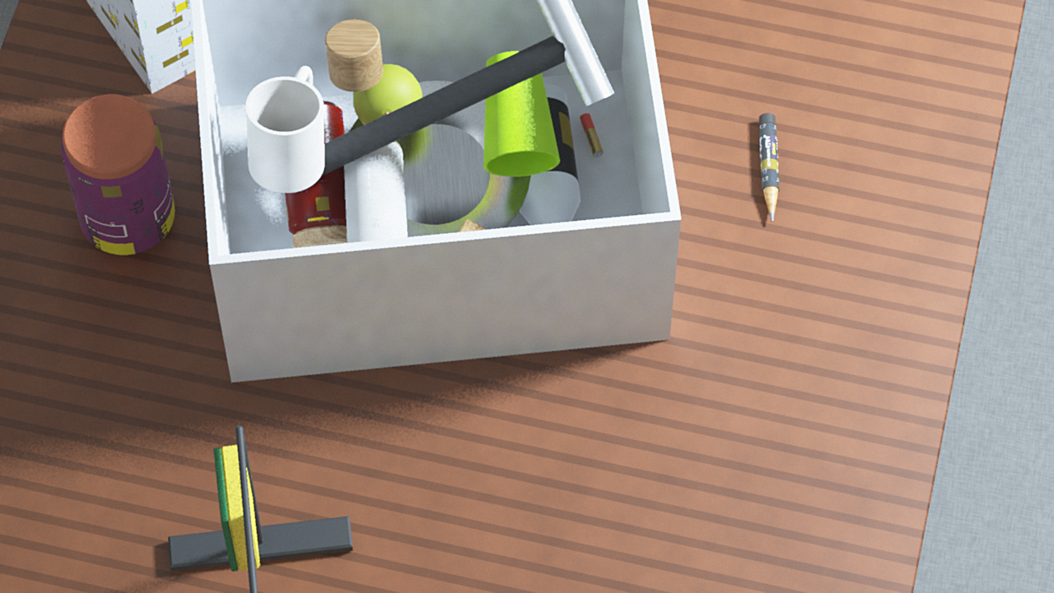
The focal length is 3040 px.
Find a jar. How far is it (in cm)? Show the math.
Position in the image: (118, 175)
Opposite edges: (69, 186), (165, 162)
Size in the image = √((165 - 69)² + (186 - 162)²) = 99 px
Real size ≈ 8.8 cm
Depth = focal length × real size / size in the image = 3040 × 8.8 / 99 = 270.2 cm
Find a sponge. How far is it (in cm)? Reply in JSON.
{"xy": [233, 507], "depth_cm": 244.9}
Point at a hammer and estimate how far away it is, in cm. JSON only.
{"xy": [484, 86], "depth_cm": 265.0}
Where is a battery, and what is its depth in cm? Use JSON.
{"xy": [591, 135], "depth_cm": 286.0}
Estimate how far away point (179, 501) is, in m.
2.695
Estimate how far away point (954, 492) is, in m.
3.622
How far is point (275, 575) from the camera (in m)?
2.661
